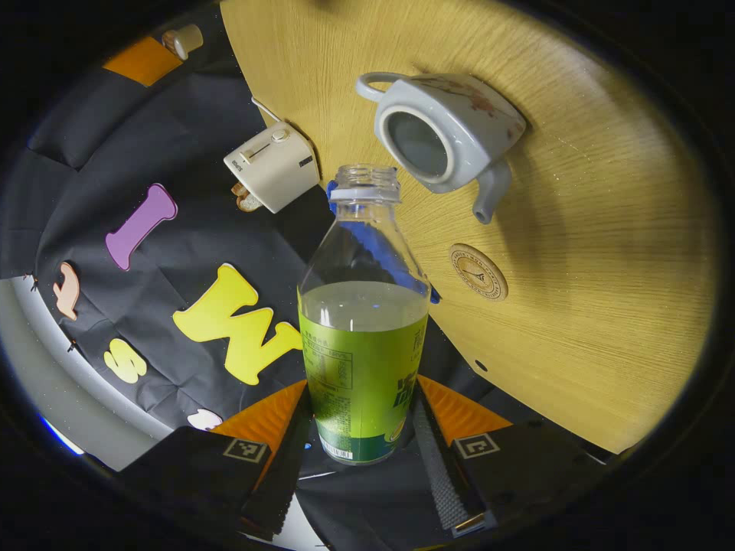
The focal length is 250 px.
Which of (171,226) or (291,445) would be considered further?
(171,226)

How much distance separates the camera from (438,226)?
12.47 inches

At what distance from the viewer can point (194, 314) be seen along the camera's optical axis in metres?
0.548

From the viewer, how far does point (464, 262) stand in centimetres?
33.2

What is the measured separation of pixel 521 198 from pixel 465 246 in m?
0.141

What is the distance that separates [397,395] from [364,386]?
0.020 meters

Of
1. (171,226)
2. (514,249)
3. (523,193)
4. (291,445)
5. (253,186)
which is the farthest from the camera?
(171,226)

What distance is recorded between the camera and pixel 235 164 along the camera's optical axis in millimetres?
338

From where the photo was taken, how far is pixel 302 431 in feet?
0.294

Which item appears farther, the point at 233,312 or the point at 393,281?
the point at 233,312

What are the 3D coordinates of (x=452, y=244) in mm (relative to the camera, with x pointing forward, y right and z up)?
(321, 117, 49)

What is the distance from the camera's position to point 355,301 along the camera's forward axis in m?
0.085

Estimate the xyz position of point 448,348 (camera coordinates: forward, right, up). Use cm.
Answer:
(70.6, 25.5, -25.8)

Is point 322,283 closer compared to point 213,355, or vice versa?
point 322,283

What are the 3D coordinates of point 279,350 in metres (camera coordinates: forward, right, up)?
(0.592, -0.231, -0.225)

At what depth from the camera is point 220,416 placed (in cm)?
62.0

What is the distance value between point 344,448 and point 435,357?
66.4 cm

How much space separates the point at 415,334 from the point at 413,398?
0.176 ft

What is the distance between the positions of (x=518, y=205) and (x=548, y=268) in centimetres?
7.7

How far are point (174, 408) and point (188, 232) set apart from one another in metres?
0.766

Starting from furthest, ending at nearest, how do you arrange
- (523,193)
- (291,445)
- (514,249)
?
(514,249)
(523,193)
(291,445)

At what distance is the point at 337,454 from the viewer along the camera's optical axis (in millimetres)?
105

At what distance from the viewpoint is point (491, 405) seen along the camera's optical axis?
67.3 cm
